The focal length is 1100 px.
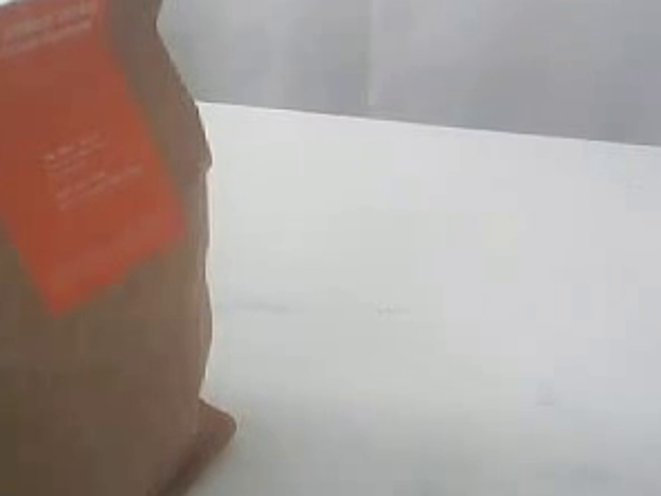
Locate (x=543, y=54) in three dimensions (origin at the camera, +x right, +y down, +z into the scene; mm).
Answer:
(153, -138, 797)

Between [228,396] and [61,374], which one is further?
[228,396]

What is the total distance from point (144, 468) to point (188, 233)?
0.081 meters

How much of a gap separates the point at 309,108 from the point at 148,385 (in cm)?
49.1

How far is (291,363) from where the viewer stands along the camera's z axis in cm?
48.1

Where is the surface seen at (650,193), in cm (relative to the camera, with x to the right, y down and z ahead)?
(19.8, -3.4, 68.2)

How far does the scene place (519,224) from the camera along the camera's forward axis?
2.059ft

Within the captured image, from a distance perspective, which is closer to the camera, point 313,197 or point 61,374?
point 61,374

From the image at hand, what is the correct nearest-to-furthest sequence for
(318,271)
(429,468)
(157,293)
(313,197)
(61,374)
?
(61,374) → (157,293) → (429,468) → (318,271) → (313,197)

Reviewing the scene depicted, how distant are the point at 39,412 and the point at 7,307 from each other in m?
0.035

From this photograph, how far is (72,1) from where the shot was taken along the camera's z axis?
12.87 inches

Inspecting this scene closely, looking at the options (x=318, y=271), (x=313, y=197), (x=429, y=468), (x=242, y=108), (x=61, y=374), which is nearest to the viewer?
(x=61, y=374)

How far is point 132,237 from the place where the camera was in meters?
0.346

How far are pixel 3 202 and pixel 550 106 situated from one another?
0.575m

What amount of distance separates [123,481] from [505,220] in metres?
0.332

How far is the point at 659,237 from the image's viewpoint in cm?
62.7

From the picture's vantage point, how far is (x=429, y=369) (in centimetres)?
48.7

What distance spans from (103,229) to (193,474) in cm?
11.7

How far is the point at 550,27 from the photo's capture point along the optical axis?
788 mm

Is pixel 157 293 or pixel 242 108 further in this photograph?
pixel 242 108

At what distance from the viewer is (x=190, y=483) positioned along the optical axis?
40.5 centimetres

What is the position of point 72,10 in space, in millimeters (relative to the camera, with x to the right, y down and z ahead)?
(-75, -69, 328)

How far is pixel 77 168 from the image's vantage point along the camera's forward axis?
32.9 centimetres
